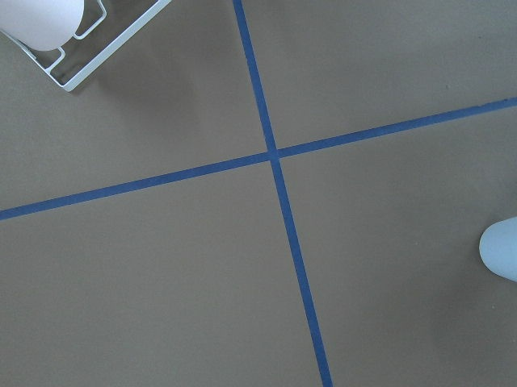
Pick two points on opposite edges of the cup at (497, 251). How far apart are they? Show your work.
True span ≈ 5.5 cm
Opposite edges: (497, 222), (497, 275)
Span in the image = 275 - 222 = 53 px
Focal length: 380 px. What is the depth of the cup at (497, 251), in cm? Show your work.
Depth = focal length × true span / span in the image = 380 × 5.5 / 53 = 39.4 cm
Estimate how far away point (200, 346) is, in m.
0.388
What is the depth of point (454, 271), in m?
0.396
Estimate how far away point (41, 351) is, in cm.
38.7
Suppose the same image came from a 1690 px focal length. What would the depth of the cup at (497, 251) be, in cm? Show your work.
Depth = focal length × true span / span in the image = 1690 × 5.5 / 53 = 175.4 cm
